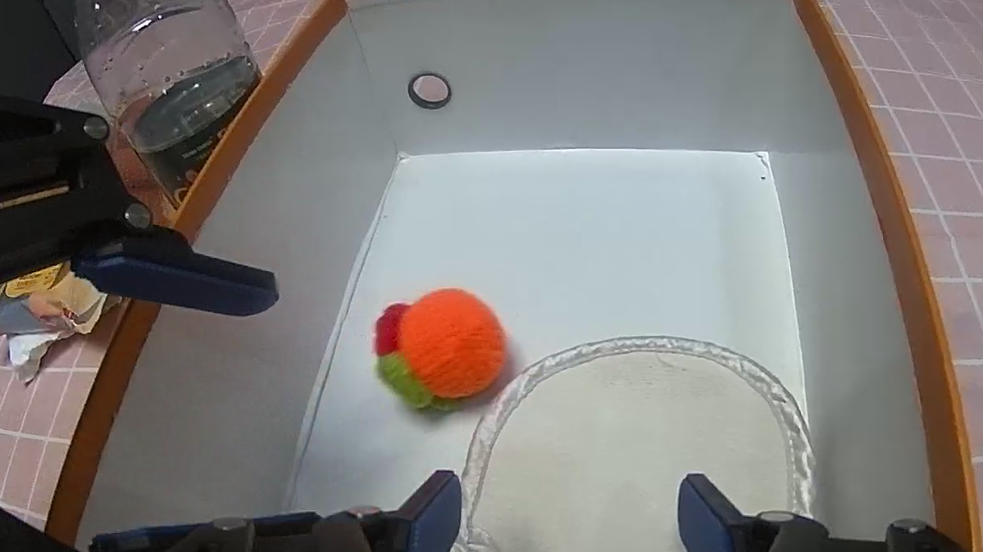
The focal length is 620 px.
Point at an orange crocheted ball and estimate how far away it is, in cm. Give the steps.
Location: (451, 337)
Endpoints: (422, 297), (483, 389)
Size in the image = √((483 - 422)² + (389 - 297)²) = 110 px
Physical size ≈ 4.1 cm
Distance from the camera = focal length × physical size / size in the image = 620 × 4.1 / 110 = 23.1 cm
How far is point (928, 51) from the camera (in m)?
0.370
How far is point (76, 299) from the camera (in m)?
0.275
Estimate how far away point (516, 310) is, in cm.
27.4
